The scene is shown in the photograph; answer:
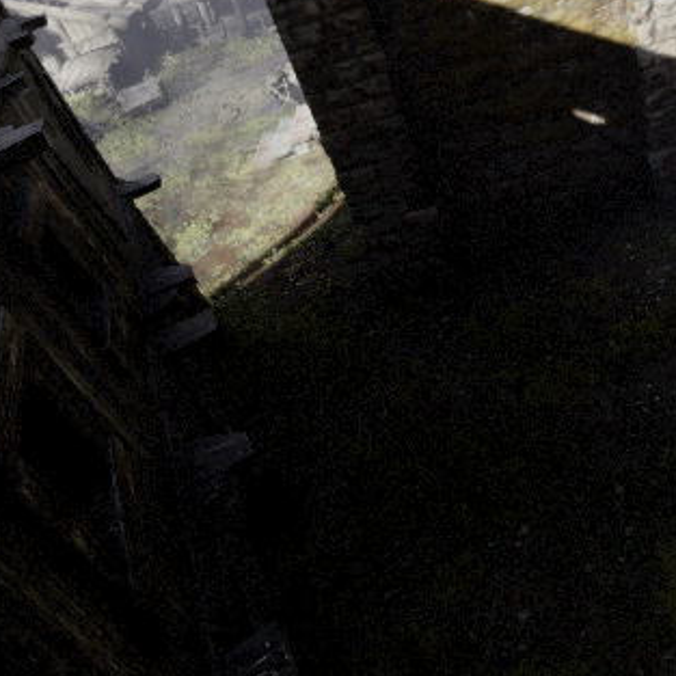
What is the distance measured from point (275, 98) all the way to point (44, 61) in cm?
1676

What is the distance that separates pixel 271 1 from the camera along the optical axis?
29.5 feet

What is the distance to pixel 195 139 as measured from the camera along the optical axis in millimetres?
23223

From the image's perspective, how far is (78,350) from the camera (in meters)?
5.16

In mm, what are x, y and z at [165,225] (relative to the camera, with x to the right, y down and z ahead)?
(-4954, -3402, 20161)

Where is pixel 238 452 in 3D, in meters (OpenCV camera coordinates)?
(-0.75, 0.84, 5.65)

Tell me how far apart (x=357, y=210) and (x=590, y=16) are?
4.53 m

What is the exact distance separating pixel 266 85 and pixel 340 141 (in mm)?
17378

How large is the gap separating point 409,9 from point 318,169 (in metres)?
9.52

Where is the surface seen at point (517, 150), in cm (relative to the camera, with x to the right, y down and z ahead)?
(283, -299, 1038)

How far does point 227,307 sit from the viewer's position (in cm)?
1510

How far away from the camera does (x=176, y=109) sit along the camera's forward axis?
27.6 meters

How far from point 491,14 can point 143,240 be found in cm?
620

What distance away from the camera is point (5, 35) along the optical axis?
805 cm

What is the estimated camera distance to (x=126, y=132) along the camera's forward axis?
89.4 ft

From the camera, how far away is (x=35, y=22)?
366 inches

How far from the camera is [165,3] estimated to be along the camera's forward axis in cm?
4614

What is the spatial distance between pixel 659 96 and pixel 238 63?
77.4 feet
